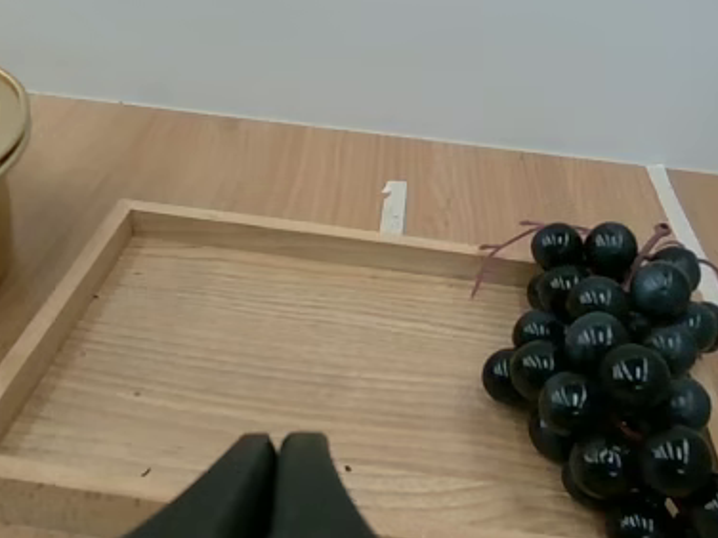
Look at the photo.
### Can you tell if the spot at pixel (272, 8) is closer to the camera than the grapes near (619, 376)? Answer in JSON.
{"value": false}

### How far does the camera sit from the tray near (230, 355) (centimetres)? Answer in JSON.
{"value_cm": 30}

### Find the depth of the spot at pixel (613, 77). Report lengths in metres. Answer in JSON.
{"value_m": 0.44}

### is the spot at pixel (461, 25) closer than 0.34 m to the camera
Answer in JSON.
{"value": false}

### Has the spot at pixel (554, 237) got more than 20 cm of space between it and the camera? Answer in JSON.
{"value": true}

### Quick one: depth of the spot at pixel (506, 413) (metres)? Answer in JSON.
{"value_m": 0.28}

